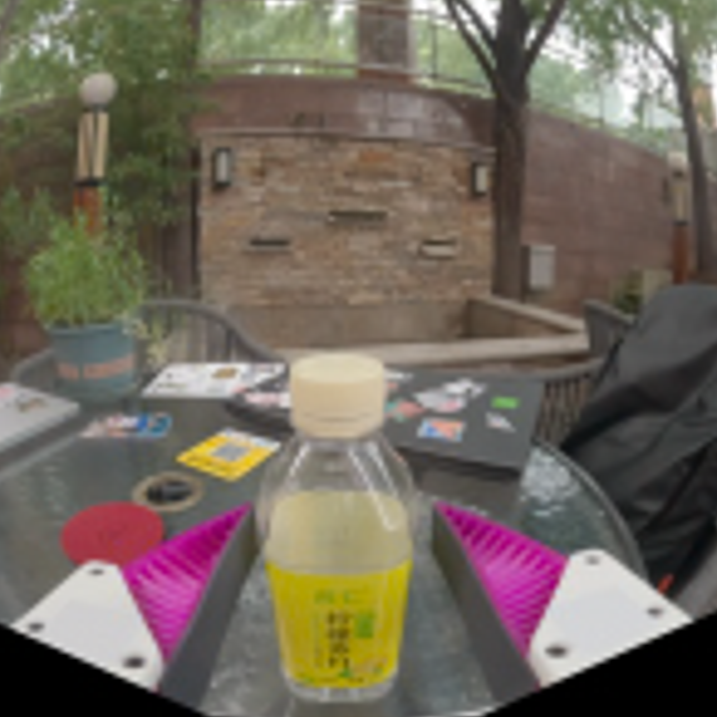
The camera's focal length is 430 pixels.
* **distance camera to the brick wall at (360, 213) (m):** 3.4
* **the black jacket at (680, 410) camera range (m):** 0.4
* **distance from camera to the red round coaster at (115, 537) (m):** 0.3
